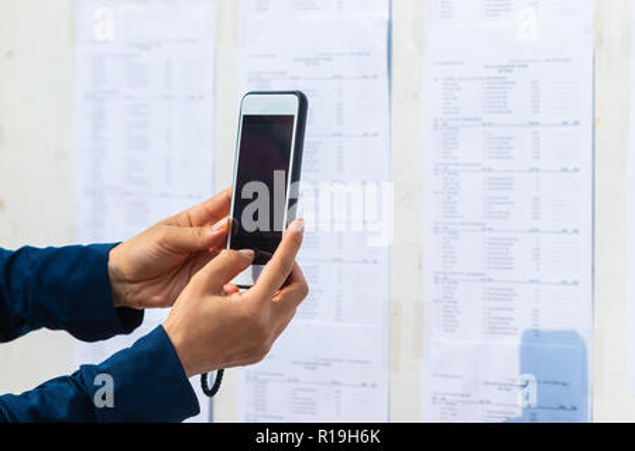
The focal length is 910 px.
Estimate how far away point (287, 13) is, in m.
0.742
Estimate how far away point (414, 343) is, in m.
0.728
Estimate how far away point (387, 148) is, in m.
0.725
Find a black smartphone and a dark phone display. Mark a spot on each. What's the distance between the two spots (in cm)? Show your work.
Black smartphone: at (265, 175), depth ≈ 62.3 cm
Dark phone display: at (261, 169), depth ≈ 62.5 cm
Offset in the image plane ≈ 0.5 cm
Depth offset = 62.5 - 62.3 = 0.2 cm
Total distance = √(offset in the image plane² + depth offset²) = √(0.5² + 0.2²) = 0.5 cm
